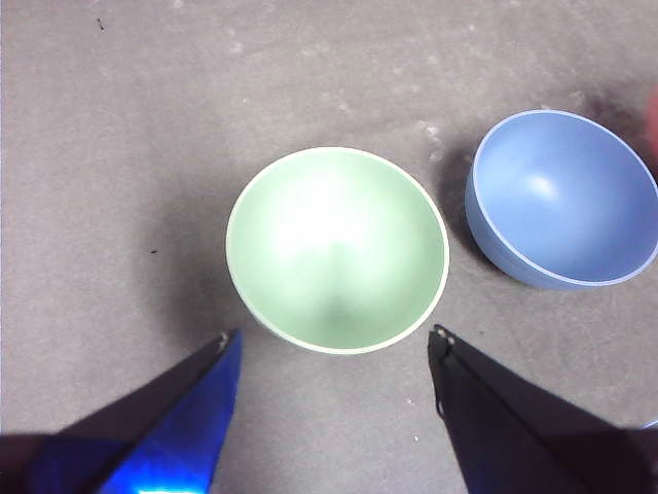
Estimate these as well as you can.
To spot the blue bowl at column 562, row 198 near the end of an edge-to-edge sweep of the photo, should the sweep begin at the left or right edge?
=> left
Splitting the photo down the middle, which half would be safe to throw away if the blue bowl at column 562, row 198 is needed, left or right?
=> left
